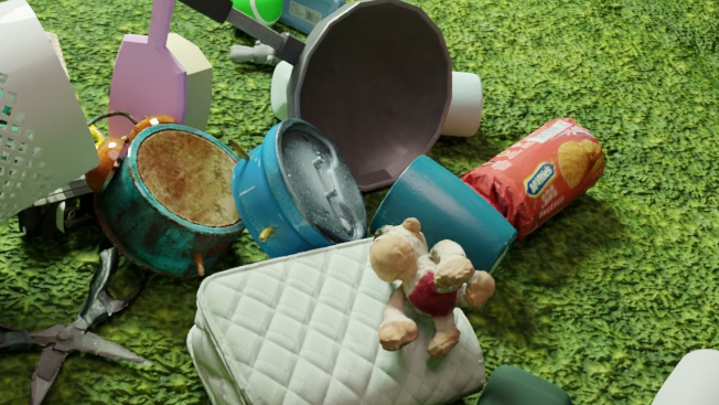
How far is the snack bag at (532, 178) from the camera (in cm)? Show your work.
Opposite edges: (493, 207), (591, 133)
Actual size parallel to the image plane ≈ 11.3 cm
Size in the image = √((591 - 493)² + (207 - 133)²) = 123 px
Focal length ≈ 1010 px
Distance = focal length × actual size / size in the image = 1010 × 11.3 / 123 = 92.8 cm
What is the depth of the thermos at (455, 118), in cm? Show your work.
Opposite edges: (269, 94), (483, 106)
Actual size parallel to the image plane ≈ 21.4 cm
Size in the image = √((483 - 269)² + (106 - 94)²) = 214 px
Distance = focal length × actual size / size in the image = 1010 × 21.4 / 214 = 101.0 cm
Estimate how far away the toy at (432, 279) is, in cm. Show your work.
Opposite edges: (407, 218), (407, 344)
Actual size parallel to the image plane ≈ 8.8 cm
Size in the image = 344 - 218 = 126 px
Distance = focal length × actual size / size in the image = 1010 × 8.8 / 126 = 70.5 cm
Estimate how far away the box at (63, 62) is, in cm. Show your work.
Opposite edges: (57, 35), (57, 195)
Actual size parallel to the image plane ≈ 14.3 cm
Size in the image = 195 - 35 = 160 px
Distance = focal length × actual size / size in the image = 1010 × 14.3 / 160 = 90.3 cm
